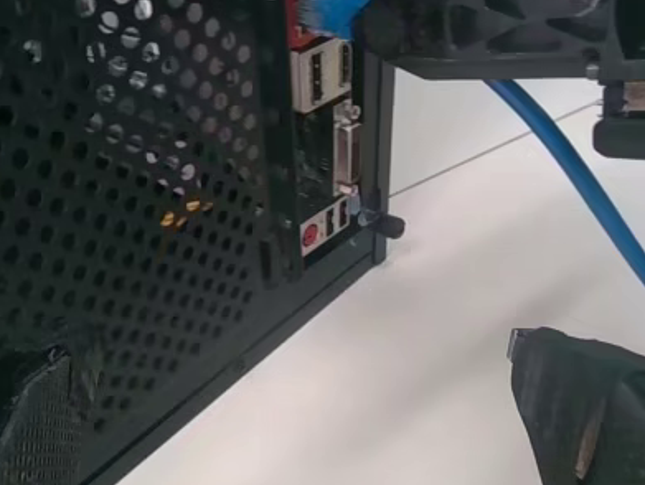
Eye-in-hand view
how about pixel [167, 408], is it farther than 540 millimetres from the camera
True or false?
False.
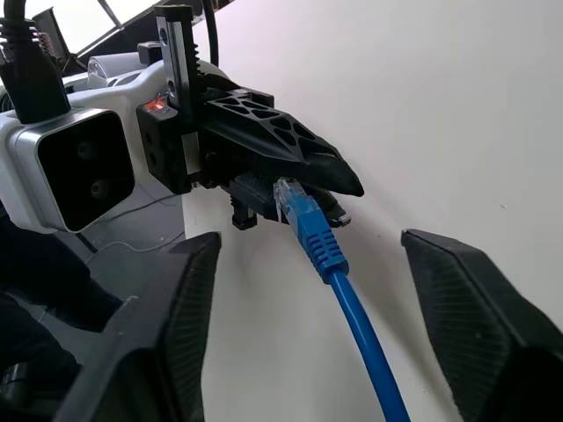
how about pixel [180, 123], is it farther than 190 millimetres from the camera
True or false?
False.
